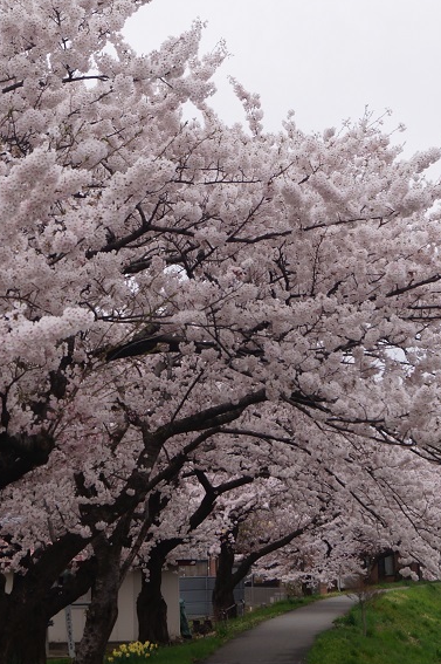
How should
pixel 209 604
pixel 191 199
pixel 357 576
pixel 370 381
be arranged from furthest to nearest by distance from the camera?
pixel 209 604, pixel 357 576, pixel 370 381, pixel 191 199

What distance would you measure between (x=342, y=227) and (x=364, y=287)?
54 centimetres

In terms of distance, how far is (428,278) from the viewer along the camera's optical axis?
30.0 feet

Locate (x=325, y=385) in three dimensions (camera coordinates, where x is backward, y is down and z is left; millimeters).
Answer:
(-8996, 451, -882)

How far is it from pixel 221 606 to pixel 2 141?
25.3 metres

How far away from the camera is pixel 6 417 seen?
791 cm

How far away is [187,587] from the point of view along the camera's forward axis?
147ft

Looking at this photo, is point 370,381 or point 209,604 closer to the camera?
point 370,381

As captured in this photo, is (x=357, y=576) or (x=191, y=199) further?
(x=357, y=576)

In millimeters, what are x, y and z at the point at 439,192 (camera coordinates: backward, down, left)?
(-10249, -1318, -2074)

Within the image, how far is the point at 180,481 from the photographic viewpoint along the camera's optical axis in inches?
808

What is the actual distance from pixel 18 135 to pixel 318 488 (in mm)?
7730

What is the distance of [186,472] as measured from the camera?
66.9 feet

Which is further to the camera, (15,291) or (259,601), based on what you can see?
(259,601)

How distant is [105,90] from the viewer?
8.77 meters

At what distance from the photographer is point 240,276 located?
9.20 meters

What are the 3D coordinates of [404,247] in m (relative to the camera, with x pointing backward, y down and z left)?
(-9.01, -0.70, -1.53)

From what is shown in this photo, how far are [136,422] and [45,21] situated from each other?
6022 mm

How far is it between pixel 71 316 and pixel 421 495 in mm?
9038

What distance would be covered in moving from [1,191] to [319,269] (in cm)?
353

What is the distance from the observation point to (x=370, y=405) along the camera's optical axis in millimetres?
10011

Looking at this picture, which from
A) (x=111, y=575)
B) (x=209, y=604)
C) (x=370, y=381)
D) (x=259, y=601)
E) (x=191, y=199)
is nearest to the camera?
(x=191, y=199)

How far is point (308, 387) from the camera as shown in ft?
29.4
